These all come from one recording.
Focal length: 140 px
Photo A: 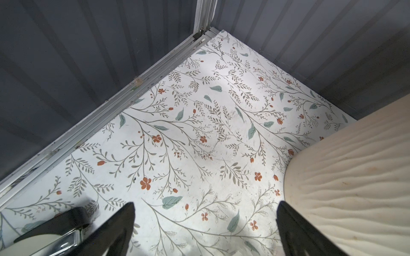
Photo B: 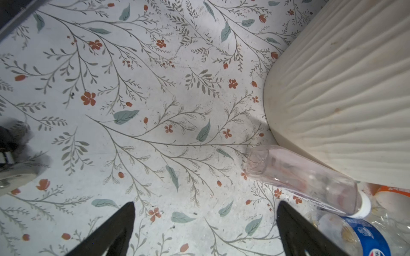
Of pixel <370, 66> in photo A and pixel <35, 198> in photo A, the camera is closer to pixel <35, 198> in photo A.
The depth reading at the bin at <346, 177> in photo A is 17.6 centimeters.
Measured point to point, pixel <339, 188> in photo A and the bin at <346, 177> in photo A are 1.6 centimeters apart.
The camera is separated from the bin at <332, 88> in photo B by 13.1 centimeters.
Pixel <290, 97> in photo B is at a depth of 18.1 centimeters.
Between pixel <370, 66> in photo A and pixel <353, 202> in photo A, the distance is 37.5 centimeters.
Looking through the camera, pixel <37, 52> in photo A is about 18.8 centimeters away.
